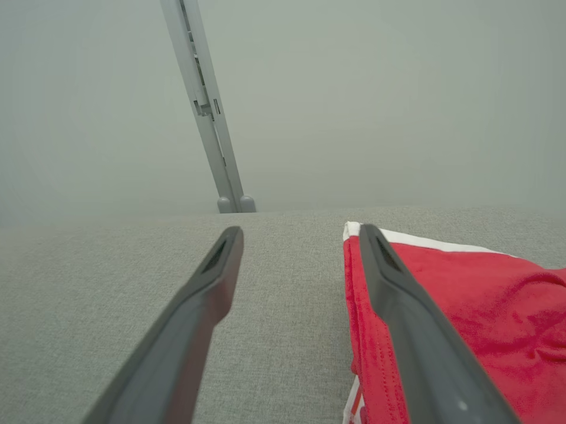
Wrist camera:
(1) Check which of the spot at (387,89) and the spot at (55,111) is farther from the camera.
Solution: spot at (55,111)
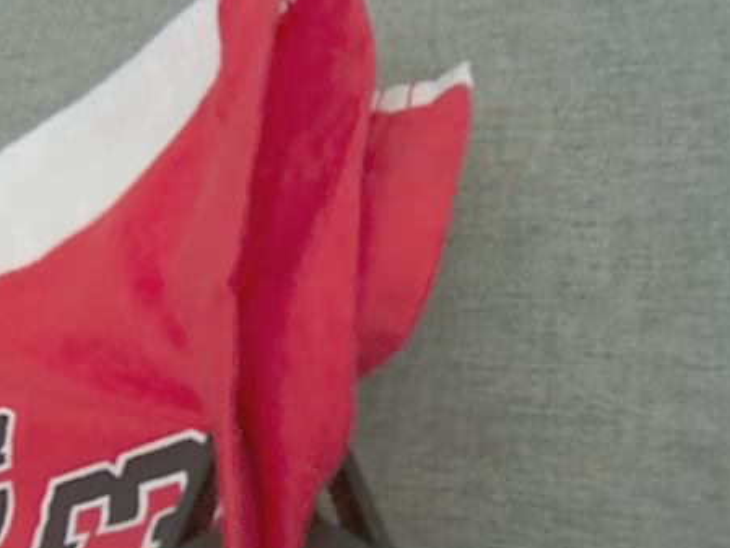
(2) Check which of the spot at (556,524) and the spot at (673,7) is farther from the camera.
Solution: spot at (673,7)
